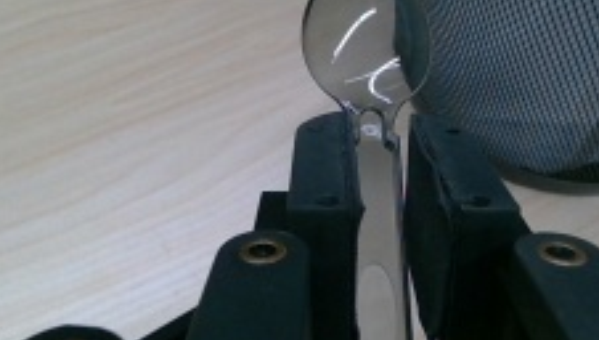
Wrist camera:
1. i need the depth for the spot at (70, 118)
345 millimetres
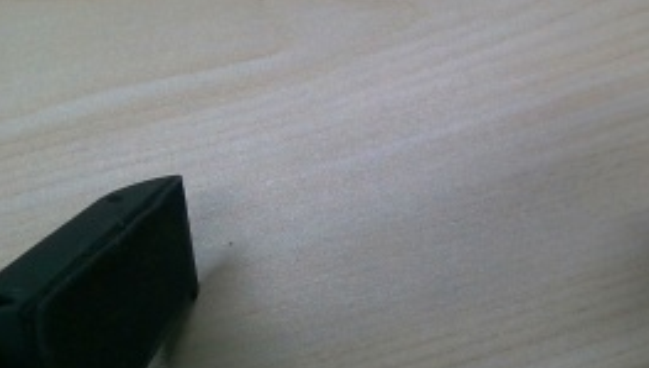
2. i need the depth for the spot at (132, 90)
123 millimetres
